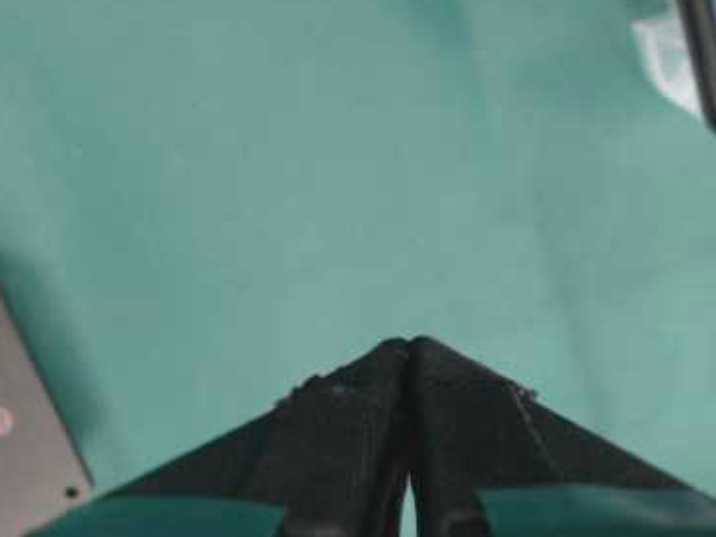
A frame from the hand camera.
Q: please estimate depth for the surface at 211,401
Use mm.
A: 461 mm
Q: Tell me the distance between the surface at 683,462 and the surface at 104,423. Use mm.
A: 70 mm
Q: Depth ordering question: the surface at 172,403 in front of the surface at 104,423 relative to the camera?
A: nope
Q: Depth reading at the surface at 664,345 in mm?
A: 476 mm
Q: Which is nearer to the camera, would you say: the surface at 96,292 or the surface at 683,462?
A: the surface at 683,462
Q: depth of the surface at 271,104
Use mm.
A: 428 mm
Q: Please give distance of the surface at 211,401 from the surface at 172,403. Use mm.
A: 14 mm
